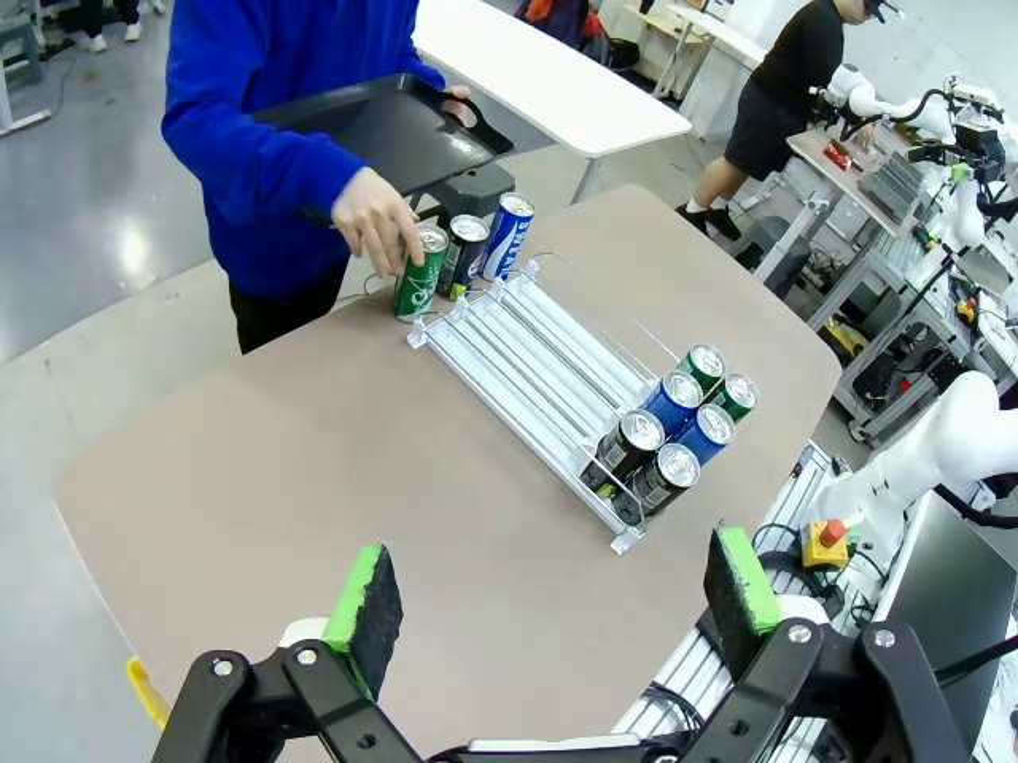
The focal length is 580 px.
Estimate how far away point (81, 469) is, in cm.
50.4
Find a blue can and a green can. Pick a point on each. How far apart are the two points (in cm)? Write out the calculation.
Blue can: at (676, 396), depth ≈ 62.2 cm
Green can: at (415, 286), depth ≈ 70.7 cm
Gap across the image ≈ 33.1 cm
Depth gap = 70.7 - 62.2 = 8.5 cm
Total distance = √(gap across the image² + depth gap²) = √(33.1² + 8.5²) = 34.2 cm
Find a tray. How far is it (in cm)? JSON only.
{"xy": [387, 120], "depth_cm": 78.4}
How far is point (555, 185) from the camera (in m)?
2.76
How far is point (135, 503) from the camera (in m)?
0.51
